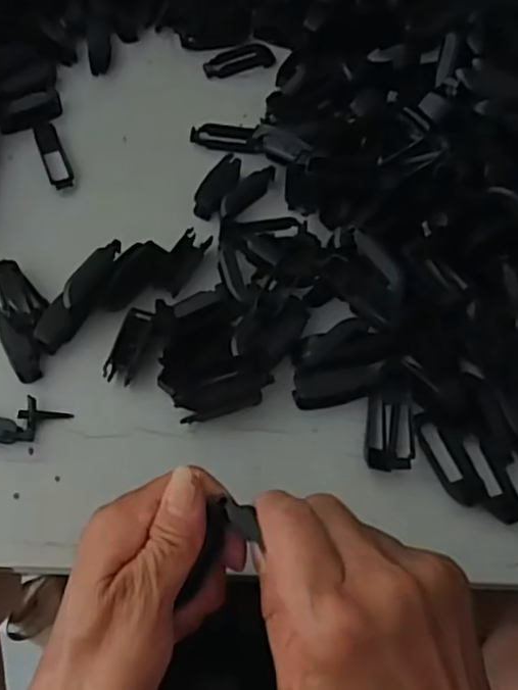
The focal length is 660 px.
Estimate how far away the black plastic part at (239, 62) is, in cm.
51.6
